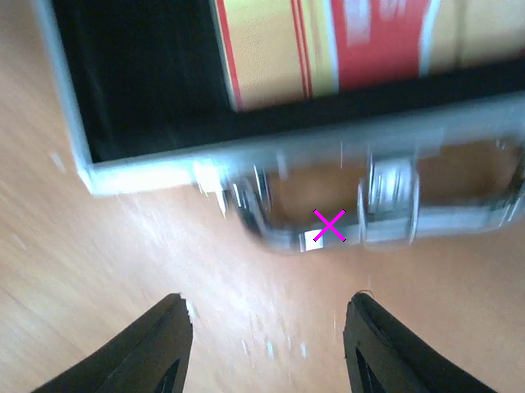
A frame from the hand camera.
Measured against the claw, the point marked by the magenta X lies right.
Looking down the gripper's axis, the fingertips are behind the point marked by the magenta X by 39 mm.
